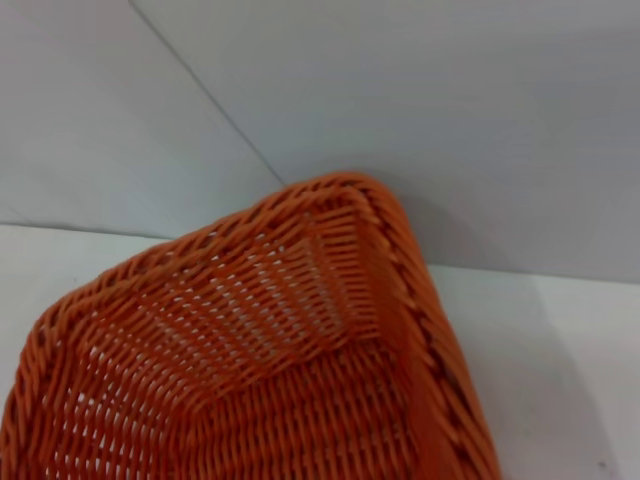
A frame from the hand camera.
Question: What's the camera's distance to the basket at <261, 380>? Roughly is fine.
Answer: About 13 inches.

Question: Need depth of the spot at pixel <386, 178> from the camera. Roughly is fine.
Answer: About 11 inches.

Question: Range to the spot at pixel <537, 140>? Roughly is fine.
Answer: About 9 inches.

Question: Which of the spot at pixel <379, 173> or the spot at pixel <150, 448> is the shorter distance from the camera?
Answer: The spot at pixel <379, 173>.

Question: what depth is the spot at pixel <183, 374> at
Roughly is fine.
Answer: About 13 inches.

Question: Which object has the greater depth, the spot at pixel <421, 307> or the spot at pixel <275, 219>?
Answer: The spot at pixel <275, 219>.

Question: The basket at <261, 380> and the spot at pixel <379, 173>: distance? Roughly is fine.
Answer: About 5 inches.

